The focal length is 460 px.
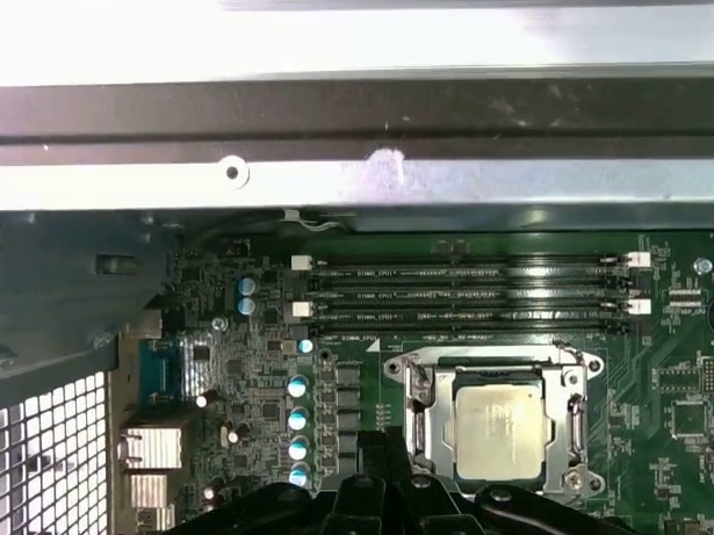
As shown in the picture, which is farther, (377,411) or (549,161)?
(377,411)

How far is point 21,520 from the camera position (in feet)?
0.44

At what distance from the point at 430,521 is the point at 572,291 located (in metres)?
0.15

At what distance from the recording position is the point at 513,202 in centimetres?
6.9

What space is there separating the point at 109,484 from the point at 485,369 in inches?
6.53

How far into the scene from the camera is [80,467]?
0.16 meters

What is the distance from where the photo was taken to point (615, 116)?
0.07 m

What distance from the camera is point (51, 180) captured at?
0.226 ft

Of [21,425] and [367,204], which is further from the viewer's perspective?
[21,425]

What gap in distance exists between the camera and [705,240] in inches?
8.51

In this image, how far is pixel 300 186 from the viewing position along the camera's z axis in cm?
6.9

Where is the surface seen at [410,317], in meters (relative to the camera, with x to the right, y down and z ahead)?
(0.025, 0.023, 0.215)

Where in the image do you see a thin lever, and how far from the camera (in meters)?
(410, 407), 0.210 meters

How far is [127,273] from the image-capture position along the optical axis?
0.472ft

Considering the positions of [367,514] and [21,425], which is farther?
[21,425]

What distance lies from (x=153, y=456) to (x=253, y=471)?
49mm

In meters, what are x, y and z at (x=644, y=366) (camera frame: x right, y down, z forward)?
(0.136, 0.047, 0.216)

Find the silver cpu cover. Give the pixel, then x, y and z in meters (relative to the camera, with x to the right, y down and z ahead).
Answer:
(492, 360), at (0.063, 0.043, 0.214)
